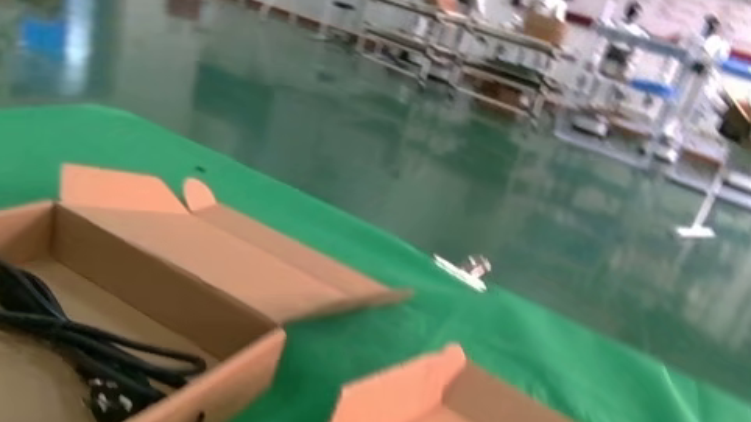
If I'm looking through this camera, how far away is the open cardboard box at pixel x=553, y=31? 444.3 cm.
